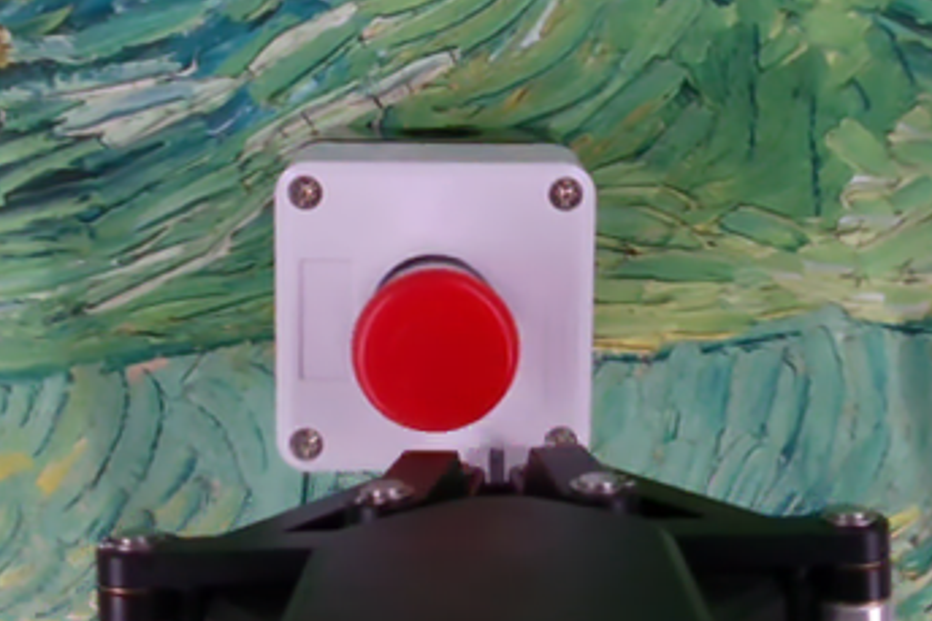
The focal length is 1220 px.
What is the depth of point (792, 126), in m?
0.290
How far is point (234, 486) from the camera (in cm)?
29.4
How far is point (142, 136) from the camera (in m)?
0.282
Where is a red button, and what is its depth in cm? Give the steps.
Position in the image: (432, 340)
Opposite edges: (377, 407), (492, 292)
Apparent span = sqrt((492 - 377)**2 + (407 - 292)**2) = 163 px
Actual span ~ 2.9 cm
Distance = focal length * actual span / apparent span = 1220 * 2.9 / 163 = 21.7 cm
